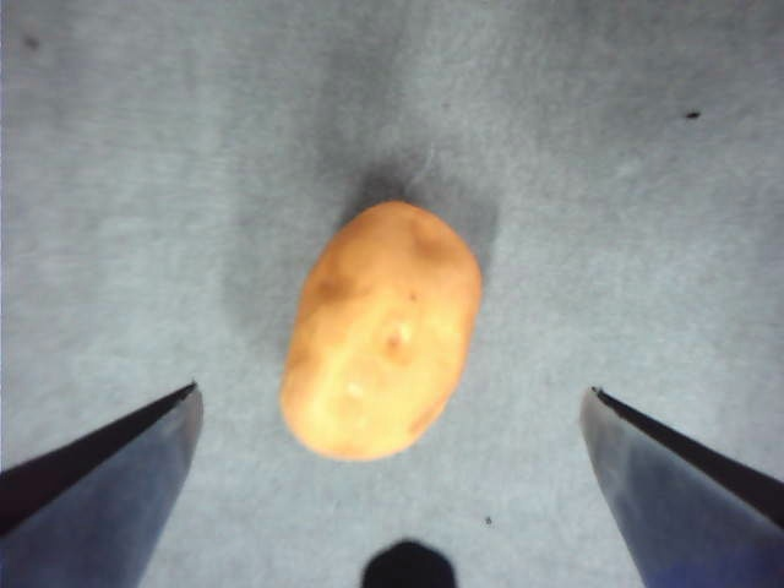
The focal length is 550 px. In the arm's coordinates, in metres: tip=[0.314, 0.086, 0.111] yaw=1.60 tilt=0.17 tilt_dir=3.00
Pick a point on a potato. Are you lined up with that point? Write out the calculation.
Potato: pixel (381, 330)
Where the gripper would land: (396, 345)
Offset right in the image: about -0.005 m
Offset up in the image: about 0.005 m
Image right, in the arm's axes = (cos(yaw), sin(yaw)) = (cos(1.60), sin(1.60)) = (-0.029, 1.000)
Image up, in the arm's axes = (-sin(yaw), cos(yaw)) = (-1.000, -0.029)
Move = offset right * image right + offset up * image up = -0.005 * (-0.029, 1.000) + 0.005 * (-1.000, -0.029) = (-0.005, -0.005) m
Target = tip + move = (0.314, 0.086) + (-0.005, -0.005) = (0.309, 0.081) m
Distance to move = sqrt((-0.005)^2 + (-0.005)^2) = 0.007 m
Lined up (within 0.02 m)? 0.007 < 0.02, so yes
